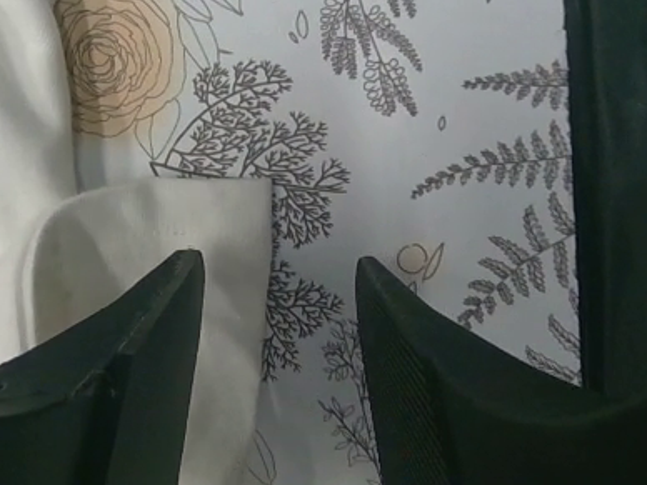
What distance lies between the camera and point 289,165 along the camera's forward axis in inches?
6.15

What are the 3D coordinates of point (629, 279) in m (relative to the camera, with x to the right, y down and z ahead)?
(0.072, 0.008, 0.160)

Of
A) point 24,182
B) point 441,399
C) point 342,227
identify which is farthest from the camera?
point 342,227

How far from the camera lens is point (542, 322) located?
0.165 metres

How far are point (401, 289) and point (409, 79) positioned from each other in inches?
2.16

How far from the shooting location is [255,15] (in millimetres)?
147

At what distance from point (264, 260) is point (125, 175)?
40 mm

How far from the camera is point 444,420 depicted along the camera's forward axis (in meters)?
0.068

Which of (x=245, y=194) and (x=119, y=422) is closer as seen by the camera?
(x=119, y=422)

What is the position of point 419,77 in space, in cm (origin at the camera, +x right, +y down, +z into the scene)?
(2.2, -3.8, 14.9)

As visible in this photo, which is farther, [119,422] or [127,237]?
[127,237]

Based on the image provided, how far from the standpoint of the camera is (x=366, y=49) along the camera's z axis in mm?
148

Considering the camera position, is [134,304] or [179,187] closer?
[134,304]

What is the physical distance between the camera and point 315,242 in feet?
0.529

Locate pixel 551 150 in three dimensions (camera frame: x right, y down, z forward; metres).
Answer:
(0.052, -0.021, 0.153)

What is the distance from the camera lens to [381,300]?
0.112 meters

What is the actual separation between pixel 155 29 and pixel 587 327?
126mm

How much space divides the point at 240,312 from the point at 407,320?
6.8 cm

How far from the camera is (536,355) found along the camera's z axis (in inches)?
6.58

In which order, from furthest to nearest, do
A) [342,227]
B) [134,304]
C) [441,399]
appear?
[342,227] > [134,304] > [441,399]

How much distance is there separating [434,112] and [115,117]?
7.6 cm

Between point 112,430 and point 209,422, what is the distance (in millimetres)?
88

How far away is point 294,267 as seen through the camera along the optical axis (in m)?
0.163
